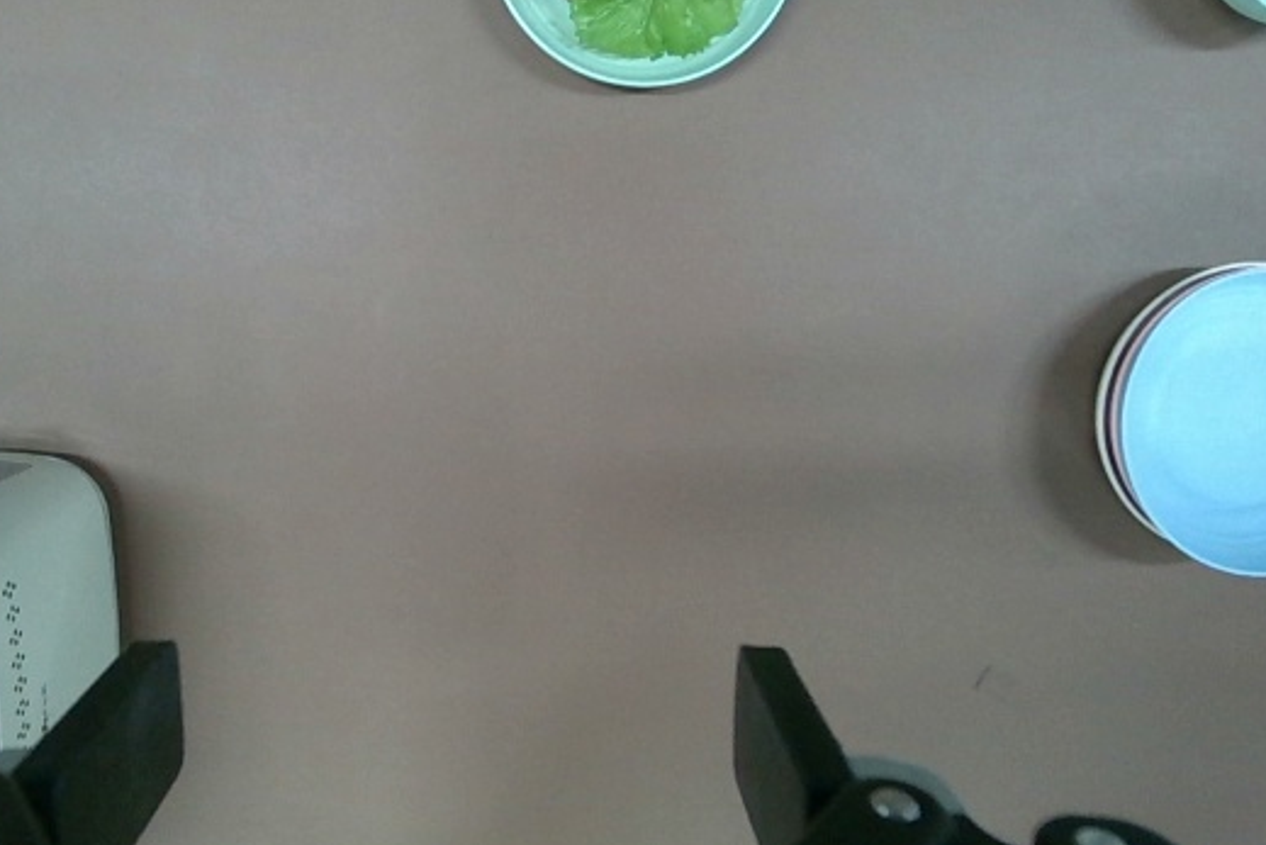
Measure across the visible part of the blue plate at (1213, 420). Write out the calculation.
Physical span ≈ 18.3 cm
Edges: (1203, 286), (1203, 561)
Span in the image = 561 - 286 = 275 px
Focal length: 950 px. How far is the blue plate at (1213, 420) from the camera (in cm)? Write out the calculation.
Depth = focal length · physical span / span in the image = 950 · 18.3 / 275 = 63.2 cm
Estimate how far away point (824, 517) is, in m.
0.646
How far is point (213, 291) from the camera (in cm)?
62.4
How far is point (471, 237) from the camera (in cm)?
62.4
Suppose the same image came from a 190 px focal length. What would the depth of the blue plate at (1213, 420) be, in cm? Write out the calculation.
Depth = focal length · physical span / span in the image = 190 · 18.3 / 275 = 12.6 cm
